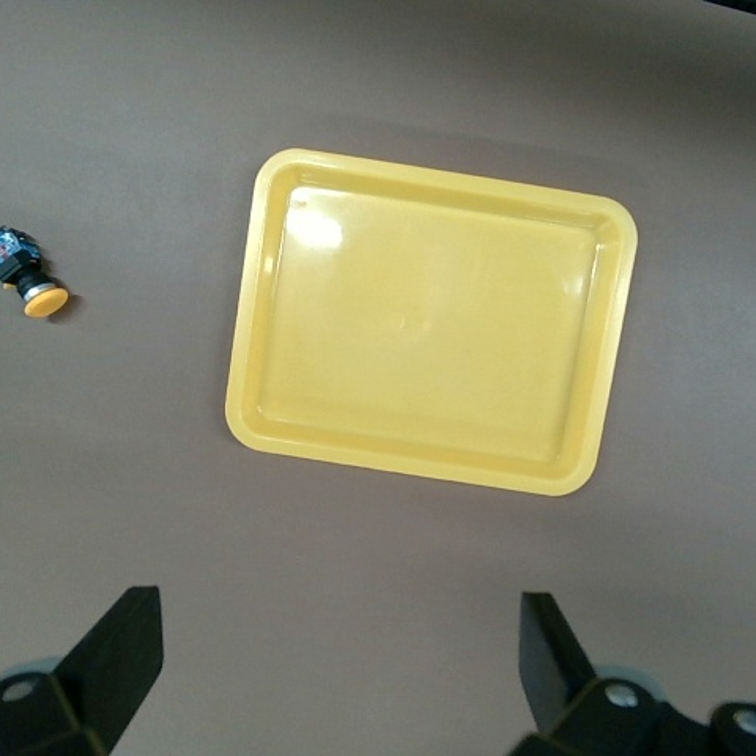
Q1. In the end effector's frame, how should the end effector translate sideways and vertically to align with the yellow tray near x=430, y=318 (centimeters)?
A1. right 5.5 centimeters, up 7.0 centimeters

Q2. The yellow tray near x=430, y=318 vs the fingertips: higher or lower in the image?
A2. higher

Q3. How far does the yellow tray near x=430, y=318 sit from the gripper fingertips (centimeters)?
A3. 41.6 centimeters

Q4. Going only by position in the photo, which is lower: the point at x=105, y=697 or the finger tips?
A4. the point at x=105, y=697

